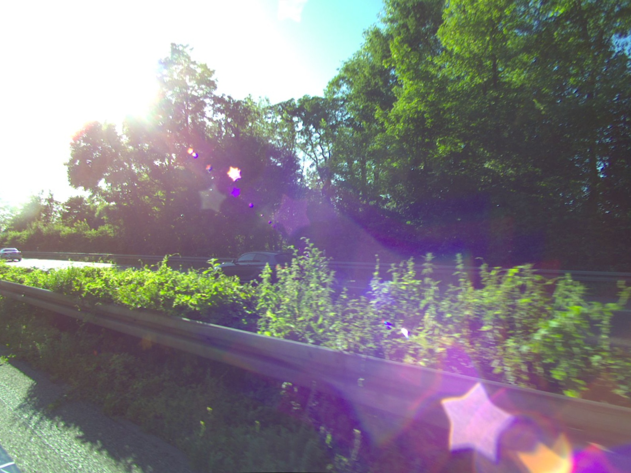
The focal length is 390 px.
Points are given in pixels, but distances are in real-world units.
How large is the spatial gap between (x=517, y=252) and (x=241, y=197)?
54.8 feet

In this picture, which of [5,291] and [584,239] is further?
[584,239]

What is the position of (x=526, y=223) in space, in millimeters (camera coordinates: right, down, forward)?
(8177, -478, 15996)

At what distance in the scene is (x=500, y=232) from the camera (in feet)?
54.3

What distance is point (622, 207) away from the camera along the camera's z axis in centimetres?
1614

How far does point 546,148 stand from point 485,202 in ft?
10.1

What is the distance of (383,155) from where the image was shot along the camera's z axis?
19.9 m

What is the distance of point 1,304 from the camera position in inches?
307

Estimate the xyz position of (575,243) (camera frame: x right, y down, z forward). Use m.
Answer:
(9.44, 0.23, 15.10)

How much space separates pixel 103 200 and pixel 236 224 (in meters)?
22.0

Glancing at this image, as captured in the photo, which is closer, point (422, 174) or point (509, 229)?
point (509, 229)

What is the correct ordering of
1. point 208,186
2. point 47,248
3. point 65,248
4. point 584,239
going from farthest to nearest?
1. point 47,248
2. point 65,248
3. point 208,186
4. point 584,239

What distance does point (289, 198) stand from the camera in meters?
23.3

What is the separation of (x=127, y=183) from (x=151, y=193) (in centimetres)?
241

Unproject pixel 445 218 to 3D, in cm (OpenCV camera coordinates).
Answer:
(570, -75, 1781)

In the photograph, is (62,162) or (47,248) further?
(47,248)

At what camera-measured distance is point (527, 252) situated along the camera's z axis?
16.1 metres

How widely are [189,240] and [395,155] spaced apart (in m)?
16.0

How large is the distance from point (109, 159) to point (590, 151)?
99.1ft

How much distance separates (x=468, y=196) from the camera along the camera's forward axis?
17.4 meters

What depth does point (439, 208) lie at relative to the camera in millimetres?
17784

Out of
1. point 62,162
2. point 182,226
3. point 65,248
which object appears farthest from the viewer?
point 65,248

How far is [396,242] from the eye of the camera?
1909 cm
